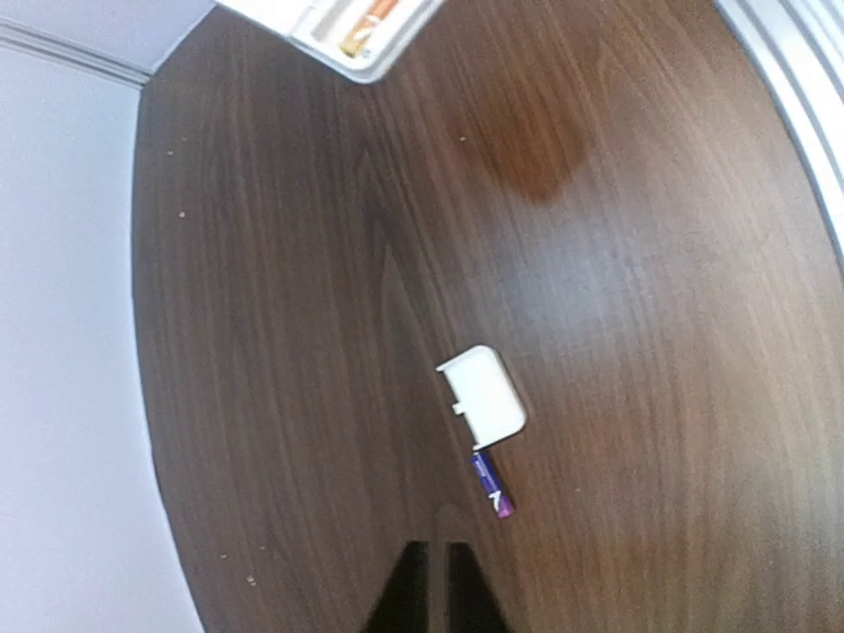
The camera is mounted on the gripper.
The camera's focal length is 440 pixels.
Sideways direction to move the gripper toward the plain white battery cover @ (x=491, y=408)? Right.
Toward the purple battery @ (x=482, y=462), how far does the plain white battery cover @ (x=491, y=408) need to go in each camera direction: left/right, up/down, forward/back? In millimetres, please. Left by 4 mm / down by 36 mm / forward by 6 mm.
